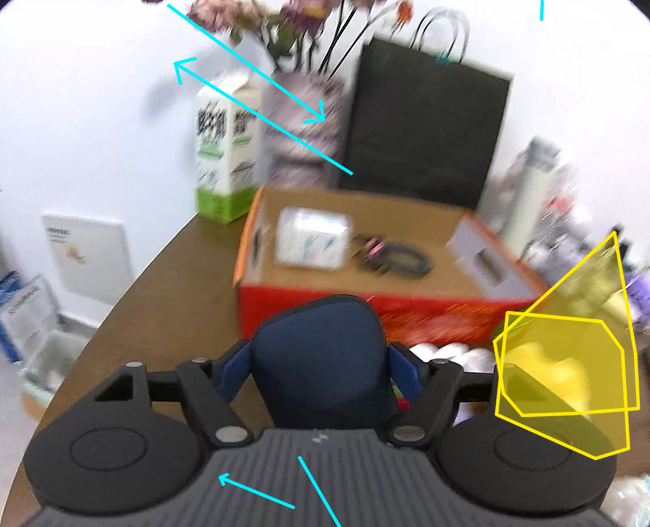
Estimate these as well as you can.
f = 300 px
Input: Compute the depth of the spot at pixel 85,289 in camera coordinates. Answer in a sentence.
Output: Along the camera's viewing axis, the spot at pixel 85,289 is 34.1 inches out.
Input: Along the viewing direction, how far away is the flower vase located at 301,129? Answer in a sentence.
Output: The flower vase located at 301,129 has a depth from the camera of 17.4 inches.
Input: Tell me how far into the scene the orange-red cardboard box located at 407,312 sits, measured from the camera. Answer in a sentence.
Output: The estimated depth of the orange-red cardboard box located at 407,312 from the camera is 10.0 inches.
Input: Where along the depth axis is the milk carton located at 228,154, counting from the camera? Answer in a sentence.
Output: The milk carton located at 228,154 lies at roughly 15.4 inches from the camera.
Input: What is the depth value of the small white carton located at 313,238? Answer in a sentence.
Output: The camera is separated from the small white carton located at 313,238 by 13.7 inches.
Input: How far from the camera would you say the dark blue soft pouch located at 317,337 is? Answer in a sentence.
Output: The dark blue soft pouch located at 317,337 lies at roughly 5.1 inches from the camera.
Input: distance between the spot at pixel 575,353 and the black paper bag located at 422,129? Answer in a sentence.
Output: The vector from the spot at pixel 575,353 to the black paper bag located at 422,129 has a length of 16.6 inches.
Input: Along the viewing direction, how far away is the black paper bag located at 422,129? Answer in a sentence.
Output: The camera is separated from the black paper bag located at 422,129 by 17.4 inches.
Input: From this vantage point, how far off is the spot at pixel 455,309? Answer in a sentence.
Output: From the viewpoint of this photo, the spot at pixel 455,309 is 10.1 inches away.
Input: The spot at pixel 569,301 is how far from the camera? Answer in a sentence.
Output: The camera sees the spot at pixel 569,301 at a depth of 16.1 inches.
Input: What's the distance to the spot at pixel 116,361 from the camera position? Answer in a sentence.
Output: The spot at pixel 116,361 appears at a camera distance of 8.6 inches.
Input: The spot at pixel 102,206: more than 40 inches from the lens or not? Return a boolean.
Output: false
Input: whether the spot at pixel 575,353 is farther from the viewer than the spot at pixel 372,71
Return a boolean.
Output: false
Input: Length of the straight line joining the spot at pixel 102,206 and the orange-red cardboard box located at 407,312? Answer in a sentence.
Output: The orange-red cardboard box located at 407,312 lies at a distance from the spot at pixel 102,206 of about 33.6 inches.
